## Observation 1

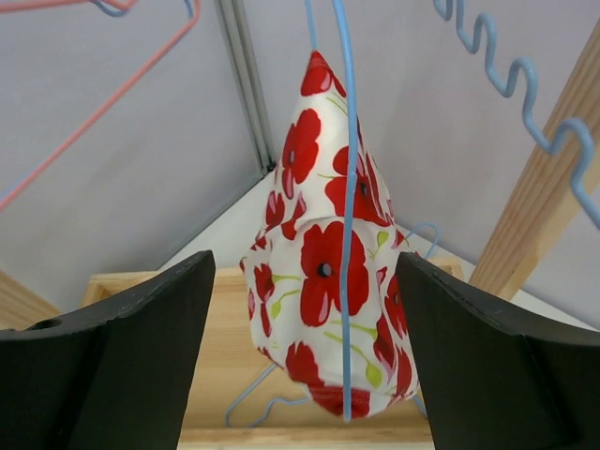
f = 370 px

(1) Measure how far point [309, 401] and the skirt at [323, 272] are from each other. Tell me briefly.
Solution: Around 33.0 cm.
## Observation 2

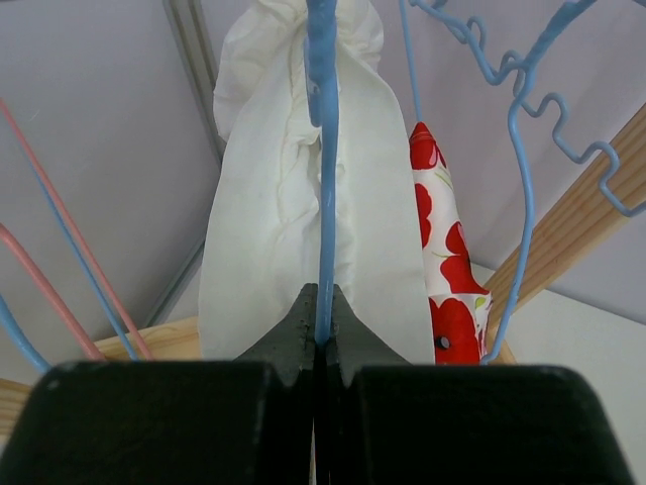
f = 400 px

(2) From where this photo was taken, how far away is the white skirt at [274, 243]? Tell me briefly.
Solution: 17.4 cm, roughly.
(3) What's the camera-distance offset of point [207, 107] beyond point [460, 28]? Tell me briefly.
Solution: 23.4 cm, approximately.
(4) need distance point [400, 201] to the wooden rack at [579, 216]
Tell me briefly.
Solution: 23.6 cm
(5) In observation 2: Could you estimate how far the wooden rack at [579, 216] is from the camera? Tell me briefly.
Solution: Looks like 33.1 cm.
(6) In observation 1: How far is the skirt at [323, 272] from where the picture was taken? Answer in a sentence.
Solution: The skirt at [323, 272] sits about 21.6 cm away.
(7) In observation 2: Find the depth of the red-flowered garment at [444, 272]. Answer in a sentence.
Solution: Its depth is about 27.2 cm.
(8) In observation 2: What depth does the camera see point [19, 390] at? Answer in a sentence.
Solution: It's roughly 36.6 cm from the lens.
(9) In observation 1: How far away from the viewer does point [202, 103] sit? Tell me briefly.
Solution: Looks like 60.7 cm.
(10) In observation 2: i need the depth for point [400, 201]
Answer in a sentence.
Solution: It's 18.5 cm away.
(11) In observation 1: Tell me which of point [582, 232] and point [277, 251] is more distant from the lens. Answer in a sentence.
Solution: Point [582, 232] is deeper.
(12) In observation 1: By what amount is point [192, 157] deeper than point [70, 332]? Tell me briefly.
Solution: Estimated 58.3 cm.
